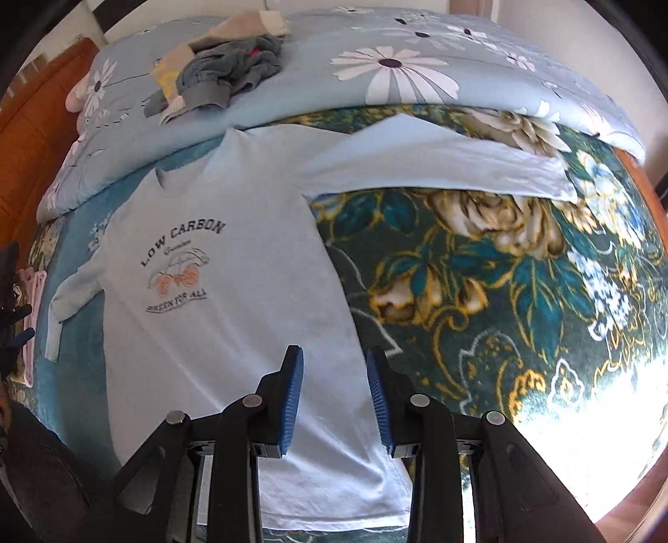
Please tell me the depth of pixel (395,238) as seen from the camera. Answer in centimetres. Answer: 22.9 cm
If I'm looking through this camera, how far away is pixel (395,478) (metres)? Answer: 0.155 m
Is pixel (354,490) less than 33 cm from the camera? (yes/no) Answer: yes
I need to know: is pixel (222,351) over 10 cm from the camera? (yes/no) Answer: yes
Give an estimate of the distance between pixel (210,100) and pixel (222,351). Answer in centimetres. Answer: 32.9 cm
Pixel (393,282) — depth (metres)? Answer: 0.214 m
